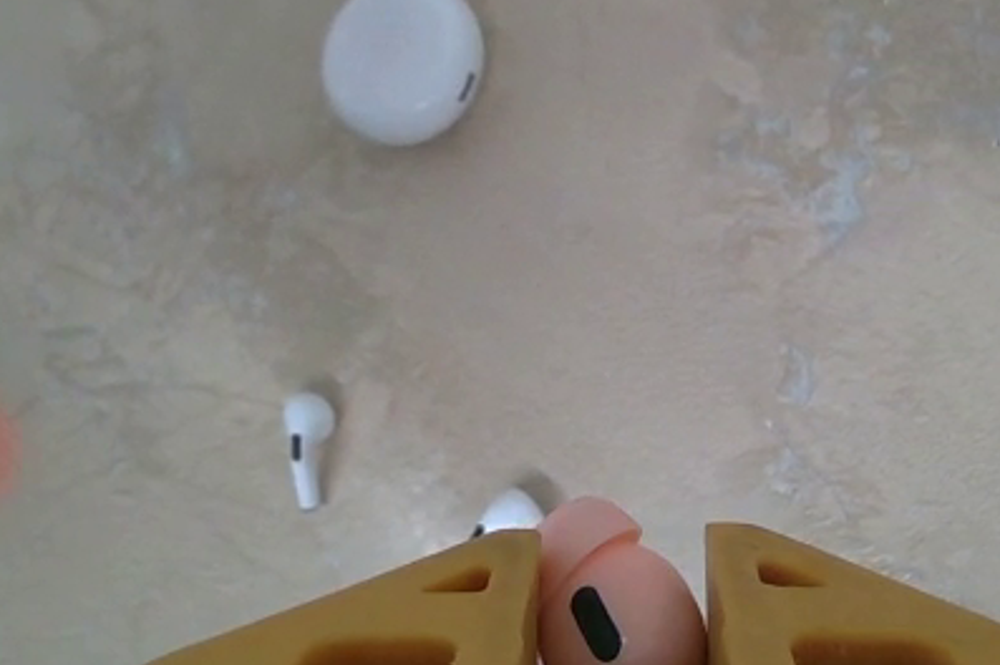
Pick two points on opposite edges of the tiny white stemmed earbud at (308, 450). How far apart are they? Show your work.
True span ≈ 3.3 cm
Opposite edges: (308, 394), (308, 510)
Span in pixels = 510 − 394 = 116 px
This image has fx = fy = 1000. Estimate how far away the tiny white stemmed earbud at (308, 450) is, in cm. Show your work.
Depth = focal length × true span / span in pixels = 1000 × 3.3 / 116 = 28.4 cm
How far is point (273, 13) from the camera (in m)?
0.325
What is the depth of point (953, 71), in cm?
23.7
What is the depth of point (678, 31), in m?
0.267
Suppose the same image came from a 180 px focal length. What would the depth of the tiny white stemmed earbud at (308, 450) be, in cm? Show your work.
Depth = focal length × true span / span in pixels = 180 × 3.3 / 116 = 5.1 cm
